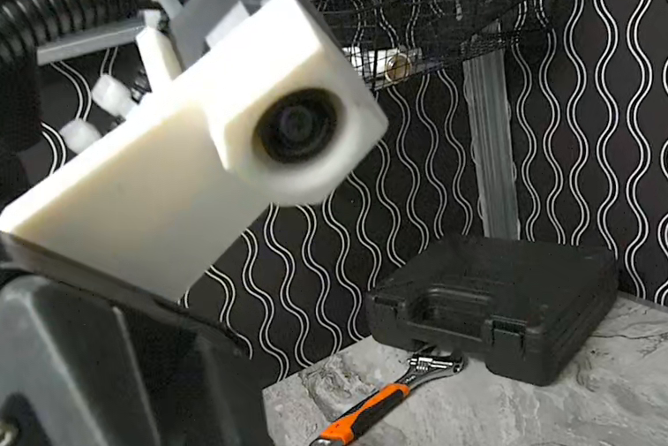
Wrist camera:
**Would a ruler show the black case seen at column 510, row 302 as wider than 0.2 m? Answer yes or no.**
yes

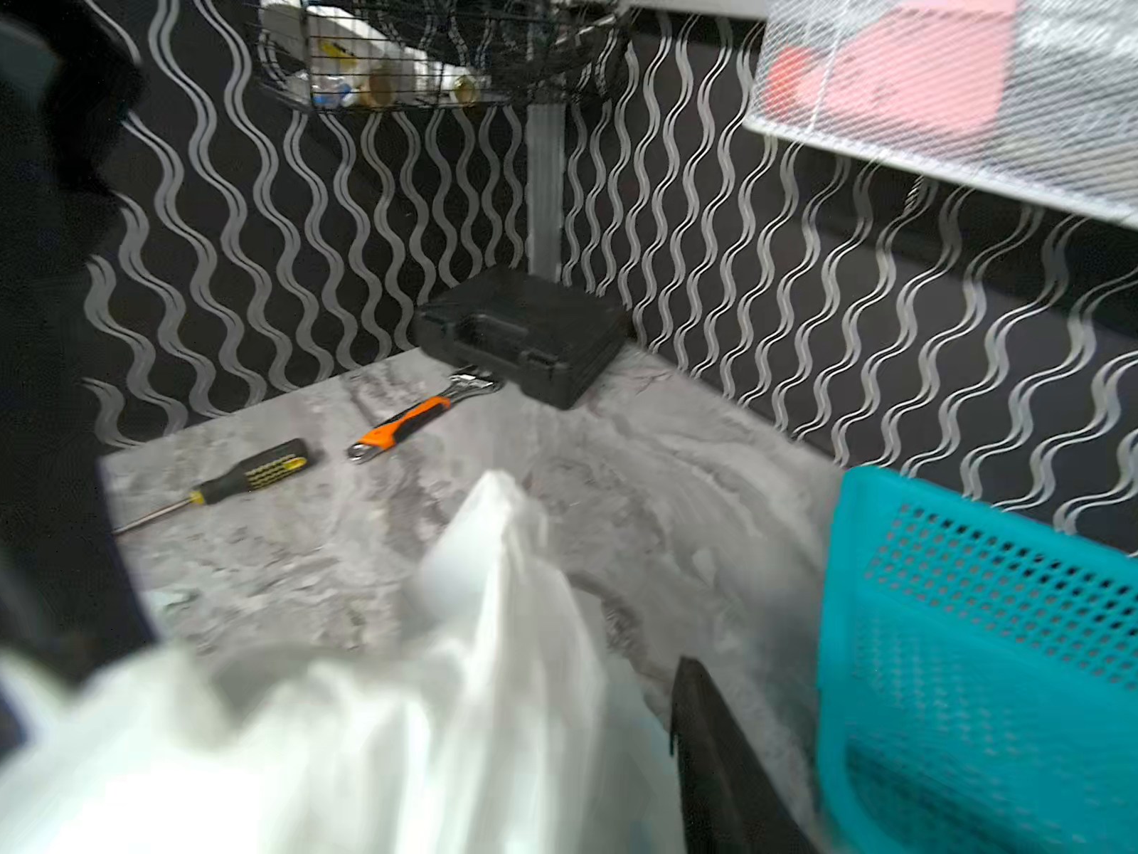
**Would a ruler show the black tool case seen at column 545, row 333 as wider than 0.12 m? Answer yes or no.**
yes

